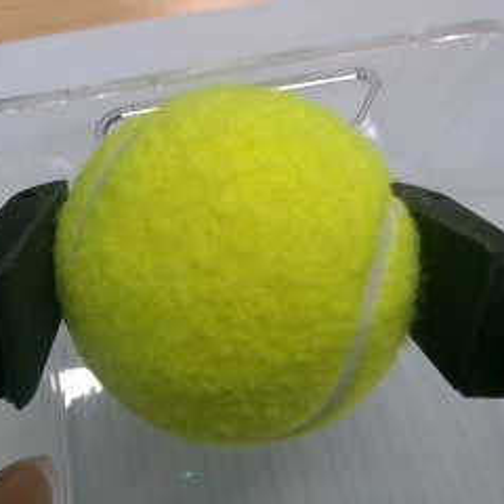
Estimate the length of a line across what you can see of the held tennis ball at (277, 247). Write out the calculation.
Real size ≈ 6.8 cm
Endpoints: (75, 345), (391, 193)
Size in pixels = √((391 − 75)² + (345 − 193)²) = 351 px
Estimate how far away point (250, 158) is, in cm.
7.6
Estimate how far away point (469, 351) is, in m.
0.081
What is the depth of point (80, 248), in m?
0.086
